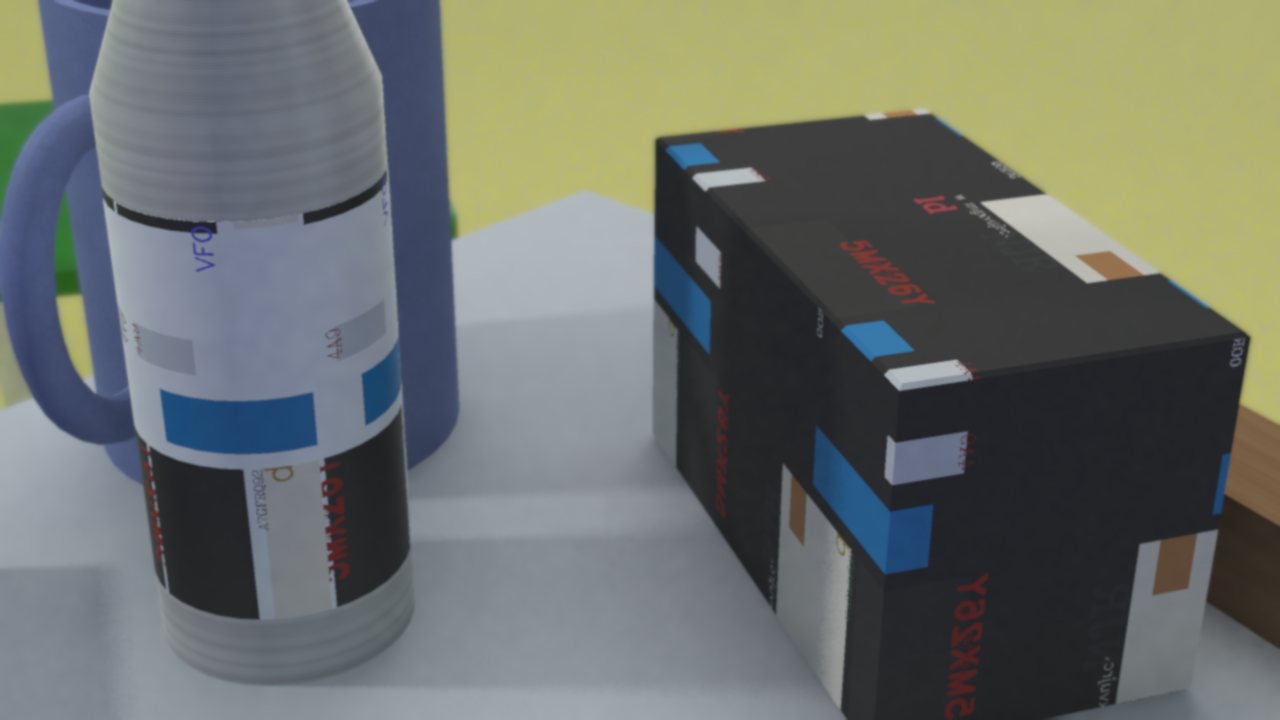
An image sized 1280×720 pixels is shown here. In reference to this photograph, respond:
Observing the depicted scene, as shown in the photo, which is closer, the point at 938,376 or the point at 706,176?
the point at 938,376

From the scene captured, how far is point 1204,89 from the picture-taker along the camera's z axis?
3251mm

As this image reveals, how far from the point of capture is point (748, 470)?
360 millimetres

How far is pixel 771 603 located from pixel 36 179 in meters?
0.16

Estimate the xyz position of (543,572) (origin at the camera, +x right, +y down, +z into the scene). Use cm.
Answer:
(-2.0, 4.4, 37.1)

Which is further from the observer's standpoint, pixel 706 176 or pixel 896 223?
pixel 706 176

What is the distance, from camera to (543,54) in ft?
11.25

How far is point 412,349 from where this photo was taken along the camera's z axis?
39.8cm

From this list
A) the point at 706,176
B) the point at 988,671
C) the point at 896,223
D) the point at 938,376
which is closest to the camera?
the point at 938,376

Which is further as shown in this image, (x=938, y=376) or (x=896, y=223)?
(x=896, y=223)

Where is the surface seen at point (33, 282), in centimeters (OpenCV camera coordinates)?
(-11.5, -1.5, 33.9)

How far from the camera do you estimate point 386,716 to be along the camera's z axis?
0.33 m

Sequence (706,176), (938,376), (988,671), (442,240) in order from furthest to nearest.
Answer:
(442,240) → (706,176) → (988,671) → (938,376)

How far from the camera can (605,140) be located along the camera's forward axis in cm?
299.5

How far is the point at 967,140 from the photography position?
388 mm

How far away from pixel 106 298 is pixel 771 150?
14.6 cm

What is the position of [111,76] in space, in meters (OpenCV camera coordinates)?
(-0.086, -0.046, 0.294)

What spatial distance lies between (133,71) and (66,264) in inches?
45.36

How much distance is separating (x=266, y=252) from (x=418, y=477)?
117 mm

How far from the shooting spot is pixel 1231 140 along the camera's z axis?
118.36 inches

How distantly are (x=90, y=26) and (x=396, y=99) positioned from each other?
0.06 metres

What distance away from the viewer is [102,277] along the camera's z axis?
15.04 inches

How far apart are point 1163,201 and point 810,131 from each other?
8.178 ft
